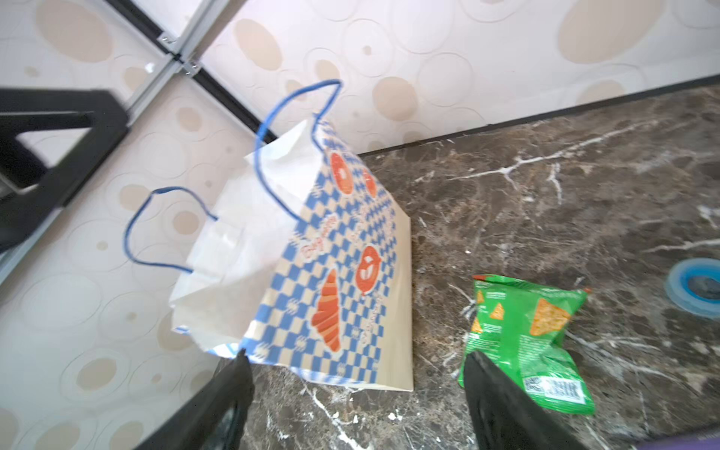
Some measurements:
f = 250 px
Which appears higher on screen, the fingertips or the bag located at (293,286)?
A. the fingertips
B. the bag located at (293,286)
B. the bag located at (293,286)
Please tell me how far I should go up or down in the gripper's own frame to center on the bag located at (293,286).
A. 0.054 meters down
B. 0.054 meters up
A. 0.054 meters down
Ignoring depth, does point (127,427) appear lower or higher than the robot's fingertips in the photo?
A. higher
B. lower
B. lower
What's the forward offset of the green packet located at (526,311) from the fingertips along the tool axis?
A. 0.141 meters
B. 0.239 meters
A. 0.141 meters
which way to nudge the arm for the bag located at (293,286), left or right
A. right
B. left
B. left
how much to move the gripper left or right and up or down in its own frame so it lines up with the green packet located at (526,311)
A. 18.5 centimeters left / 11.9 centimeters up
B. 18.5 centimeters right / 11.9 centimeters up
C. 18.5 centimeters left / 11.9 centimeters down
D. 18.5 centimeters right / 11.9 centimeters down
D. 18.5 centimeters right / 11.9 centimeters down
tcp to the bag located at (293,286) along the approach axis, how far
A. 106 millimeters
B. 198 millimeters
A. 106 millimeters
